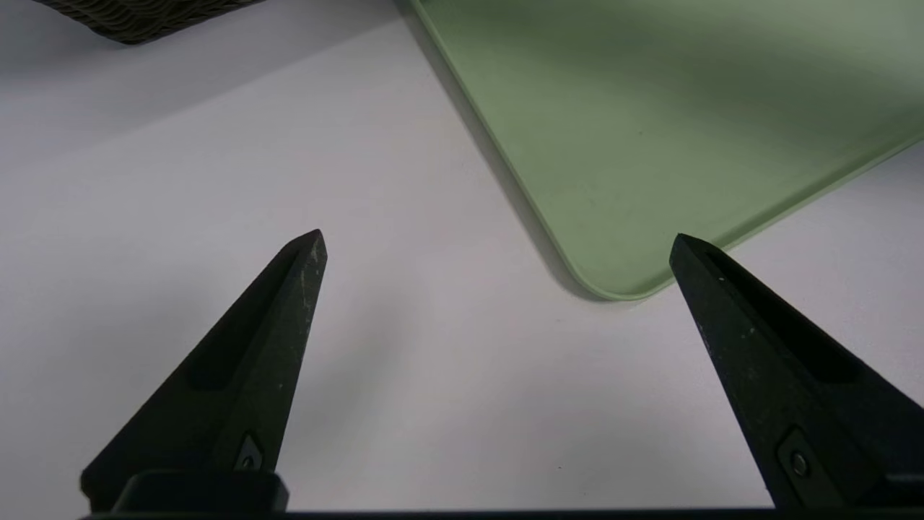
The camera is 256 mm above the work surface.
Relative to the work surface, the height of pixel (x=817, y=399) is 185 mm.
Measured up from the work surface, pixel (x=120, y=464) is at 186 mm.
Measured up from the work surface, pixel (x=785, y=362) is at 179 mm.
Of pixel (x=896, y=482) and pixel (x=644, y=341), pixel (x=896, y=482) is higher.
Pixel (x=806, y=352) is 177 mm above the work surface.
